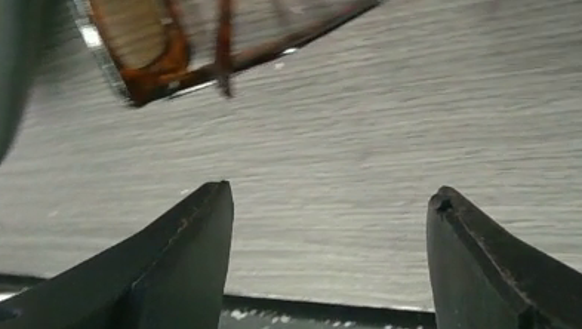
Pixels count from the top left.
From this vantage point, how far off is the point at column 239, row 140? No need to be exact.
about 0.25 metres
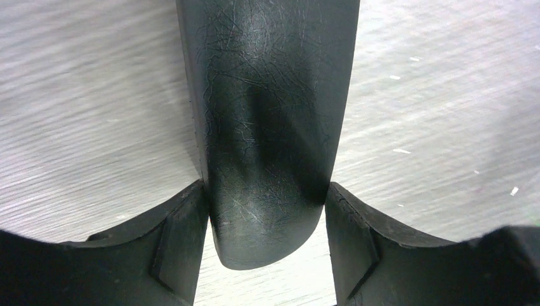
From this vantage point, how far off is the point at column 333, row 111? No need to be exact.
about 0.11 metres
